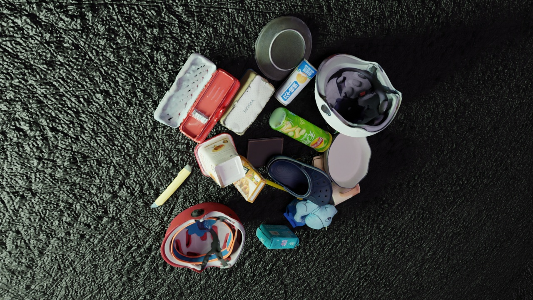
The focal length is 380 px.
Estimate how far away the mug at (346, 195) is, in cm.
136.1
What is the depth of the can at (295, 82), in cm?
108.5
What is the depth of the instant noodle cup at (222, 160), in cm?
106.1
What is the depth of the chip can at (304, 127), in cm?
117.3
